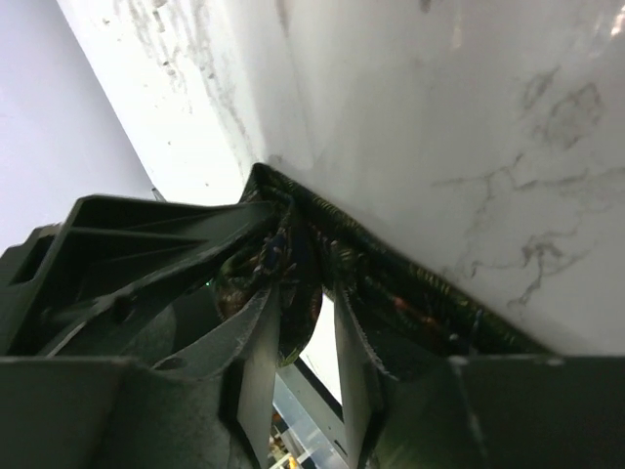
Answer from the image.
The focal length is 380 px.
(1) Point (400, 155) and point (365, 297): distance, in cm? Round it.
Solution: 6 cm
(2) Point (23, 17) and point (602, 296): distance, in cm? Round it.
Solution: 72 cm
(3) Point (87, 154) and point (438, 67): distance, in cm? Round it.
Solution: 71 cm
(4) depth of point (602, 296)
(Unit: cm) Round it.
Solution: 7 cm
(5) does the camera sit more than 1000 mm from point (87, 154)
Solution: No
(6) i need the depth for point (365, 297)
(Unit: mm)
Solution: 143 mm
